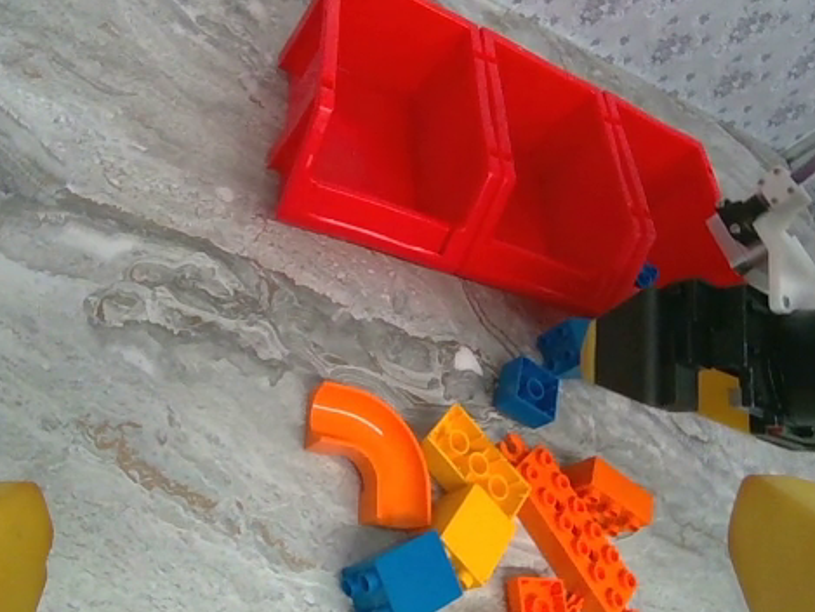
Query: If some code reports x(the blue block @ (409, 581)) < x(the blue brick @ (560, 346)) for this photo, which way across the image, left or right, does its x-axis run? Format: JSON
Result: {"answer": "right"}
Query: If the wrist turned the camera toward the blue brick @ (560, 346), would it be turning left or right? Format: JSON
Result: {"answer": "right"}
